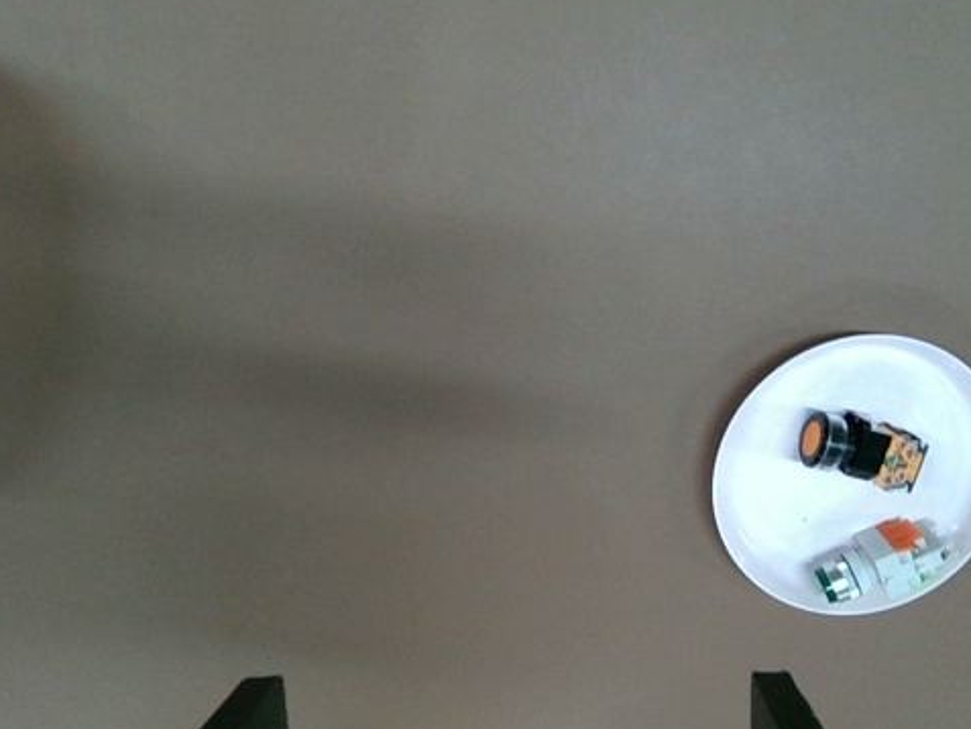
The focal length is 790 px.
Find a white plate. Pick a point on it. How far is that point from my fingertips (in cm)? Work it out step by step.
Where the fingertips would meet: at (518, 689), depth ≈ 16.4 cm
White plate: at (784, 512), depth ≈ 50.5 cm
Forward = object depth - fingertip depth = 50.5 - 16.4 = 34.1 cm
Right of the fingertips ≈ 14.8 cm
Down from the fingertips ≈ 1.1 cm
Distance = √(forward² + right² + down²) = √(34.1² + 14.8² + 1.1²) = 37.2 cm
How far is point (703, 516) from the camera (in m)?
0.508
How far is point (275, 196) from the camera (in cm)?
44.5
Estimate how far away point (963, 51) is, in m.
0.434
